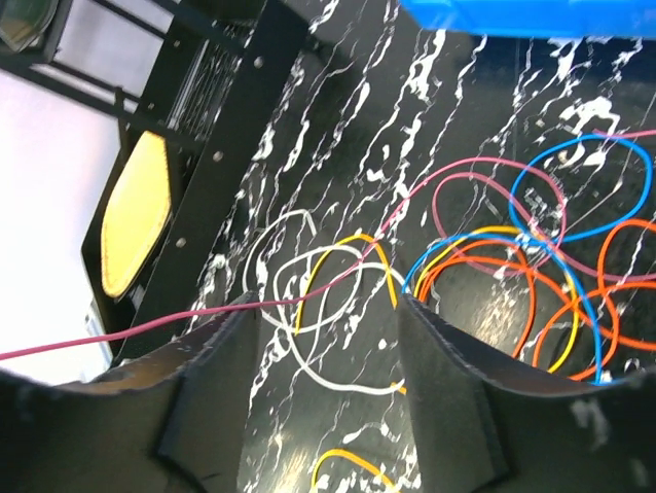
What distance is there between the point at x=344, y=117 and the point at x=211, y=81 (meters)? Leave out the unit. 0.282
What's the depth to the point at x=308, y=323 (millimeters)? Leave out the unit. 344
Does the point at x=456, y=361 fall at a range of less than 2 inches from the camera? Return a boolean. false
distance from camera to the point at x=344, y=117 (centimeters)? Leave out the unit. 36.2
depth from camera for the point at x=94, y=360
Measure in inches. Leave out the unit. 25.5
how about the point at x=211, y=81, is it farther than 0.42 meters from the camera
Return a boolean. true
